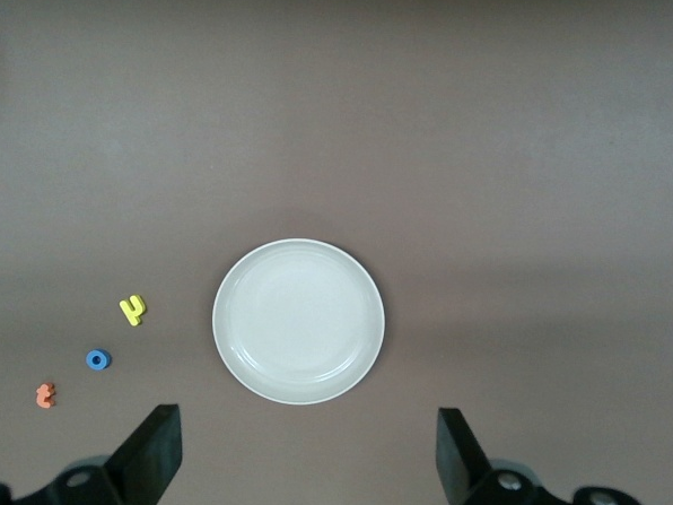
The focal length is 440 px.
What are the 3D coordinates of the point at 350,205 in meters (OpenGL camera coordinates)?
(0.017, 0.055, -0.510)

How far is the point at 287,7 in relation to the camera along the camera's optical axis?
1.581 feet

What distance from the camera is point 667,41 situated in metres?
0.480

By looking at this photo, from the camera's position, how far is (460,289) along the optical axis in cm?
52.2

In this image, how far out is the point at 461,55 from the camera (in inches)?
19.12

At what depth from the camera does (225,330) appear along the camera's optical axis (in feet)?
1.692

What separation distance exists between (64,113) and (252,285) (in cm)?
29.0

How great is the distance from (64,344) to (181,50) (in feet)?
1.245

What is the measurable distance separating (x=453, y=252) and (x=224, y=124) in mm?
304

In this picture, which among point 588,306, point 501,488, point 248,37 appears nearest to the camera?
point 501,488

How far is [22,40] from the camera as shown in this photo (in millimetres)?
492

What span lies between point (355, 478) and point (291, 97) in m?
0.476

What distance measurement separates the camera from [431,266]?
518 millimetres

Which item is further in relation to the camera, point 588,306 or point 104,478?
point 588,306

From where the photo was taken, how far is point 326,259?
507mm

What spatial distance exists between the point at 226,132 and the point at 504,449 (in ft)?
1.697

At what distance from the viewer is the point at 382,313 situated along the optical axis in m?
0.503

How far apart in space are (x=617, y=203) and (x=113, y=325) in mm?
621

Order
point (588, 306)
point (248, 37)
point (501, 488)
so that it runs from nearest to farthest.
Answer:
1. point (501, 488)
2. point (248, 37)
3. point (588, 306)

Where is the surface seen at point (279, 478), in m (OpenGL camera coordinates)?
(-0.074, -0.292, -0.559)

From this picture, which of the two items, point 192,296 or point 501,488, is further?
point 192,296

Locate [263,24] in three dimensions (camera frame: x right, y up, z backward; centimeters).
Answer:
(-8.0, 25.2, -48.5)

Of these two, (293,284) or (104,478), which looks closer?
(104,478)
